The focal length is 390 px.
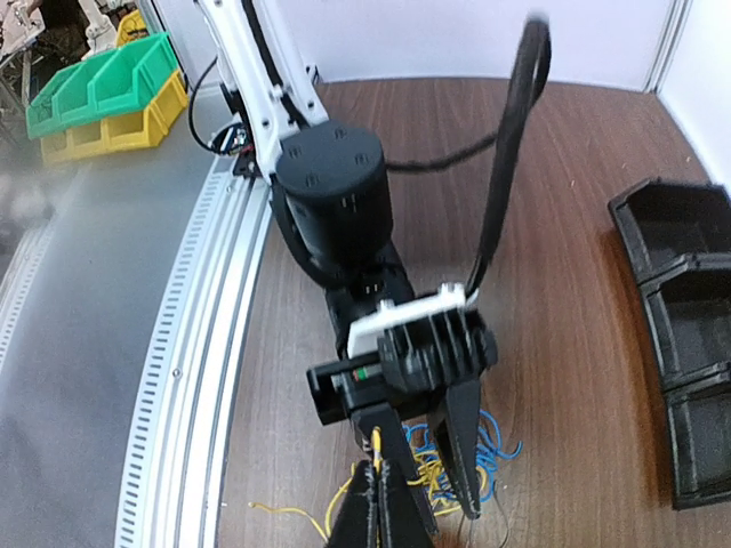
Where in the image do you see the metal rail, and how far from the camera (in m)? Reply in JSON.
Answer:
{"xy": [194, 343], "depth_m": 0.412}

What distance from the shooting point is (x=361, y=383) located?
188mm

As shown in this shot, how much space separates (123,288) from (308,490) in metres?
0.367

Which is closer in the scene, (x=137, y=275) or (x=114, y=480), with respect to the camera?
(x=114, y=480)

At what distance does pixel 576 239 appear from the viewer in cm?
43.2

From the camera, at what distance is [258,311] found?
16.86 inches

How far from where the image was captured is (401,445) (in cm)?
17.4

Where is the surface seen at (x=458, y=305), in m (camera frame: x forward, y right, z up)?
(0.130, 0.030, -0.012)

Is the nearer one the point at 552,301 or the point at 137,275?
the point at 552,301

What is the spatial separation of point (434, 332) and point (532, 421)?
27.4 centimetres

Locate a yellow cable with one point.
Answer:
(375, 441)

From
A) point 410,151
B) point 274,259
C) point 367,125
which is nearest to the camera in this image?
point 274,259

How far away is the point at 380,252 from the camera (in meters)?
0.236

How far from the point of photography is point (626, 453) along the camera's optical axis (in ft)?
0.983

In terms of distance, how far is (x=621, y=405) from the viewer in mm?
325

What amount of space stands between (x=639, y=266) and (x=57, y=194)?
0.992 meters

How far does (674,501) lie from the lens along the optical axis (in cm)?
24.2

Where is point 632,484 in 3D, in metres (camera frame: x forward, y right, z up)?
(0.282, 0.258, -0.210)

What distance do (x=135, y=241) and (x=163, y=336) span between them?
0.182 metres
